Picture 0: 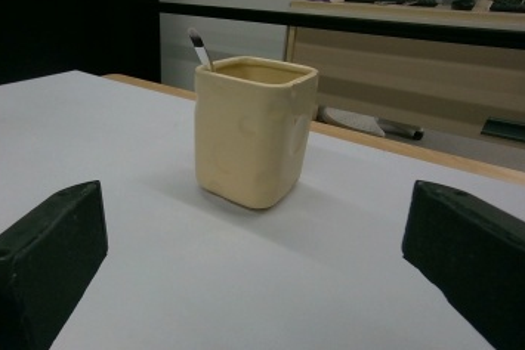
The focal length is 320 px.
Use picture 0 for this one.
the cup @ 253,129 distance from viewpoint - 9.1 inches
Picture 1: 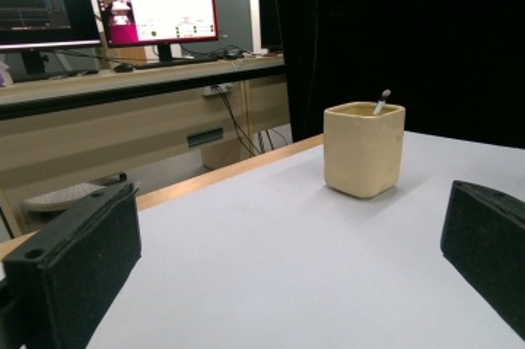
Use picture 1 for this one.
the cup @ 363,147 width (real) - 3.8 inches
